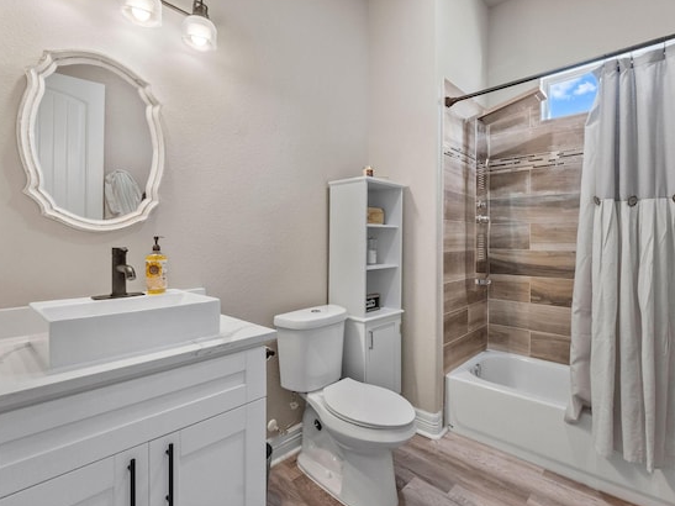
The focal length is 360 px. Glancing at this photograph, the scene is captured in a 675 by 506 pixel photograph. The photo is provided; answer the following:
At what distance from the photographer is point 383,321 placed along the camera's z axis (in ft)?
7.14

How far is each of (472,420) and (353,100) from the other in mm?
2163

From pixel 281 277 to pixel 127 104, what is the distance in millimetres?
1051

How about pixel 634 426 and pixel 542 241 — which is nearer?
pixel 634 426

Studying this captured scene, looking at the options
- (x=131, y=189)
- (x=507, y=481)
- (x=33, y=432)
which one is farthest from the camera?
(x=507, y=481)

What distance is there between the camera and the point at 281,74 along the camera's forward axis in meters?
1.95

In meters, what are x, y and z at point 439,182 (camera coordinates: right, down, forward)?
(0.64, -0.44, 2.22)

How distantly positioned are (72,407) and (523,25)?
3.35 m

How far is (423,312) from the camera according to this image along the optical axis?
2276mm

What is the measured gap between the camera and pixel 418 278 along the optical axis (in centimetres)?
229

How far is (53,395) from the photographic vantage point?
0.85 meters

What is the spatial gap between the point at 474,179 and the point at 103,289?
2.37 m

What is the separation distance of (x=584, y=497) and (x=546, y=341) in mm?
1003

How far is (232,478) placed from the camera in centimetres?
118

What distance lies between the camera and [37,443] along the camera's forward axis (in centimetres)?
84

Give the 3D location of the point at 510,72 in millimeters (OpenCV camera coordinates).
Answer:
(1302, -1362, 2684)

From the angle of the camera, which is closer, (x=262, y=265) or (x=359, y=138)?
(x=262, y=265)

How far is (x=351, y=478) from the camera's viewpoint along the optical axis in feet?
5.38

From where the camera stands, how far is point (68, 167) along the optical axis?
129cm

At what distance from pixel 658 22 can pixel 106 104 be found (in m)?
2.99

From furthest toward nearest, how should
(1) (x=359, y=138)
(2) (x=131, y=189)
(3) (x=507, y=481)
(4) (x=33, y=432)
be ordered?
(1) (x=359, y=138) → (3) (x=507, y=481) → (2) (x=131, y=189) → (4) (x=33, y=432)

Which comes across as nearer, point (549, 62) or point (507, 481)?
point (507, 481)

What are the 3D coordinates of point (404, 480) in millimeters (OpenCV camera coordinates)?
(337, 1148, 1819)
